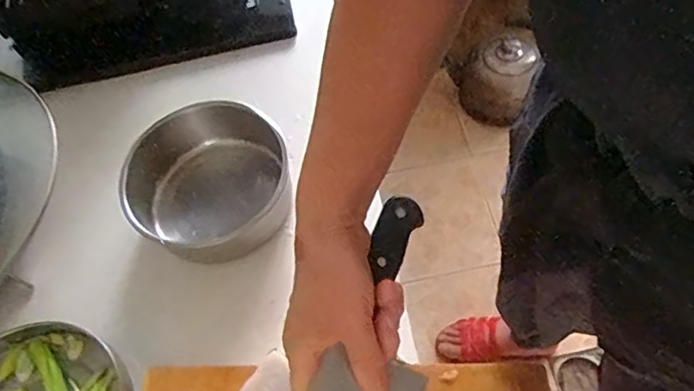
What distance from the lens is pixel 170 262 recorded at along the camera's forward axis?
50.6cm

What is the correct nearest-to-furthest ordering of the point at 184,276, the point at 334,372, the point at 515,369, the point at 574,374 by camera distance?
the point at 334,372, the point at 515,369, the point at 184,276, the point at 574,374

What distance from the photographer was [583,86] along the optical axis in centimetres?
37.5

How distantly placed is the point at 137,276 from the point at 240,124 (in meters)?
0.183

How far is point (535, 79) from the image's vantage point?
14.90 inches

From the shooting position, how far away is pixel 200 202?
541 millimetres

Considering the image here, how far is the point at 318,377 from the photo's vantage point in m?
0.362

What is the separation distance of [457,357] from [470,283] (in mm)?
173

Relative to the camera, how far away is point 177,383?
44.8 cm

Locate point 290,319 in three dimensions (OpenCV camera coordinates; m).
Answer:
(-0.037, 0.082, 0.370)

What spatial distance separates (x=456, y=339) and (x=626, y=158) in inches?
33.97

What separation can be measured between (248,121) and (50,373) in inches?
11.42

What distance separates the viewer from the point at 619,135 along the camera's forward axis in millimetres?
377

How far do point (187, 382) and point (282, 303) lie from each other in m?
0.103

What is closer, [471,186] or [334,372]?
[334,372]

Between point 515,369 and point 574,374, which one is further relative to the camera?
point 574,374

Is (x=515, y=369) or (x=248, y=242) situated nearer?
(x=515, y=369)

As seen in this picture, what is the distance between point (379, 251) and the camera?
1.302ft

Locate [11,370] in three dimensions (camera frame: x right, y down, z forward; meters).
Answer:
(-0.272, 0.142, 0.452)

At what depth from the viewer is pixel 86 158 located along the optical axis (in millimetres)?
611

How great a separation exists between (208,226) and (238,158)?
81 millimetres

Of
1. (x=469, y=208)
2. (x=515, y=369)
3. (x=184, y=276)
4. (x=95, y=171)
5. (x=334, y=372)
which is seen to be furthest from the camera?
(x=469, y=208)

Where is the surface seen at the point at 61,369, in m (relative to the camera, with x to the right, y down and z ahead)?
(-0.233, 0.142, 0.455)
